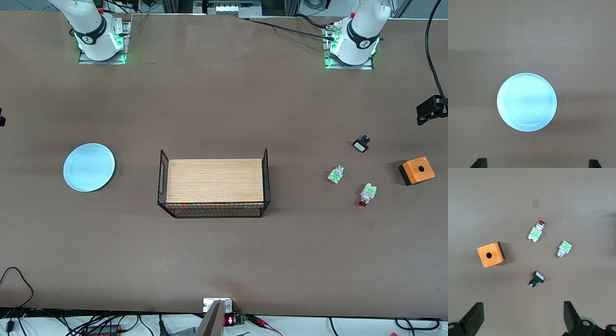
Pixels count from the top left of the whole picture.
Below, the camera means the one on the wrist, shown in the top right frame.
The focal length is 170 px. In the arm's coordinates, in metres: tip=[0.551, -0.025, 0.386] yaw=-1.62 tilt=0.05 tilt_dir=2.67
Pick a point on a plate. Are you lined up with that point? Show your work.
Plate: at (527, 101)
Going straight down, the gripper lands at: (549, 99)
Error right in the picture ≈ -0.070 m
Error up in the picture ≈ -0.006 m
Picture right, in the arm's axes = (cos(yaw), sin(yaw)) = (cos(-1.62), sin(-1.62)) = (-0.049, -0.999)
Picture up, in the arm's axes = (-sin(yaw), cos(yaw)) = (0.999, -0.049)
Move = error right · picture right + error up · picture up = -0.070 · (-0.049, -0.999) + (-0.006) · (0.999, -0.049) = (-0.003, 0.070) m
Goal = tip + move = (0.551, -0.025) + (-0.003, 0.070) = (0.548, 0.045) m
Distance to move = √((-0.003)² + 0.070²) = 0.070 m
Lined up (within 0.02 m)? 0.070 ≥ 0.02, so no
